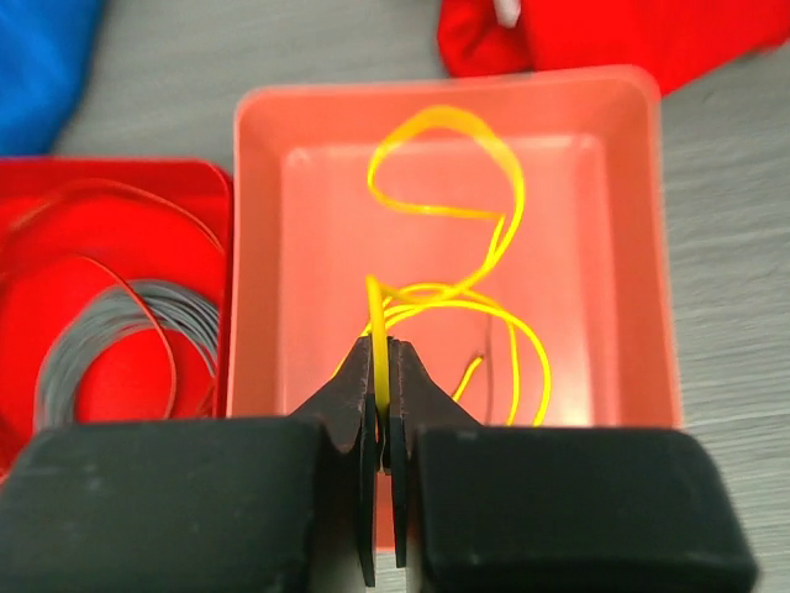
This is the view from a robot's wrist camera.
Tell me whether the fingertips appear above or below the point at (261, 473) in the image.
In the image, the fingertips are above the point at (261, 473).
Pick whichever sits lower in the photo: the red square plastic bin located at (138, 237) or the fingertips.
The fingertips are lower in the photo.
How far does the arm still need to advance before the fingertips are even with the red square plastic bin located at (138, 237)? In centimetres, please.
12.0 cm ahead.
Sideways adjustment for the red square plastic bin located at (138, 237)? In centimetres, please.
About 14.6 cm left.
